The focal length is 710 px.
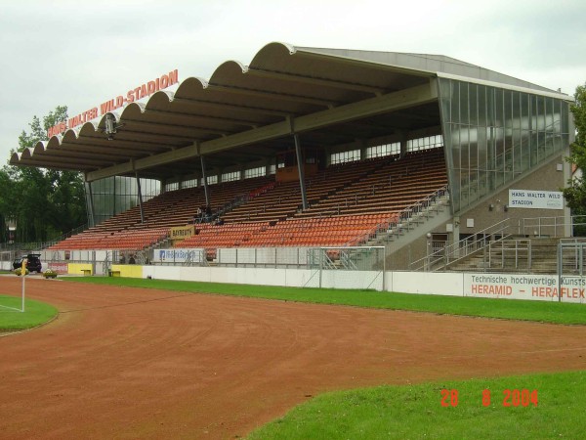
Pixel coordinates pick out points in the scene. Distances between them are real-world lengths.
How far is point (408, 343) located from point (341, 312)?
7752 mm

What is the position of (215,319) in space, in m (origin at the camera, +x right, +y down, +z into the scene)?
(-2.32, 2.96, 21.12)

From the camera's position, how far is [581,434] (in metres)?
7.05

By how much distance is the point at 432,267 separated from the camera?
34.8 m

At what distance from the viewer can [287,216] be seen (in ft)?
166

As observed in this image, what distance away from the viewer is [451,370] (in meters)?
11.9

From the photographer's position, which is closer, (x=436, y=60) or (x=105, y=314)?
(x=105, y=314)

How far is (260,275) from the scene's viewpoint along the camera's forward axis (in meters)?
39.1

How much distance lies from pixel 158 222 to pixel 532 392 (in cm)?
6053

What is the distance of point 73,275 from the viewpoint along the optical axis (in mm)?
57750

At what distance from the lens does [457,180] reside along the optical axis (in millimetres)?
38594

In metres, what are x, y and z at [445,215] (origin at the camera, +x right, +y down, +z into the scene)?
(8.30, -0.24, 38.44)

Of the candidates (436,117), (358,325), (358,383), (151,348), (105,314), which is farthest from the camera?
(436,117)

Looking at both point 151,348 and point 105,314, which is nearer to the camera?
point 151,348

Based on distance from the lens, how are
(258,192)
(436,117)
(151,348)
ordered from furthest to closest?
(258,192), (436,117), (151,348)

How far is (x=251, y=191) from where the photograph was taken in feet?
207

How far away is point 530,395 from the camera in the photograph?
8836 mm

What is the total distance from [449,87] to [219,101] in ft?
49.9

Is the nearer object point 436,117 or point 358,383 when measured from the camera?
point 358,383

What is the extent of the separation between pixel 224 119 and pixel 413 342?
3770cm

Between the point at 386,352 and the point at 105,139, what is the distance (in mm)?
50135

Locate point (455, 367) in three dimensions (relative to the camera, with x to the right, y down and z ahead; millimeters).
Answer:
(2796, 2527, 12164)

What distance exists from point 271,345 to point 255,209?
41308 mm
